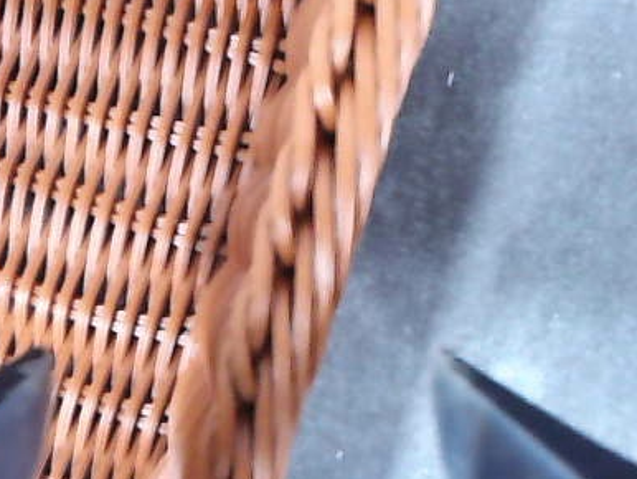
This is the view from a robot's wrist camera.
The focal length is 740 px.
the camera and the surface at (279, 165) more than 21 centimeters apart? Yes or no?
no
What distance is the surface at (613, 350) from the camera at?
about 15.9 centimeters
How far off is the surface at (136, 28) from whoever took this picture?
about 16.6 centimeters
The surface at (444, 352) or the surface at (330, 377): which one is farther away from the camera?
the surface at (444, 352)
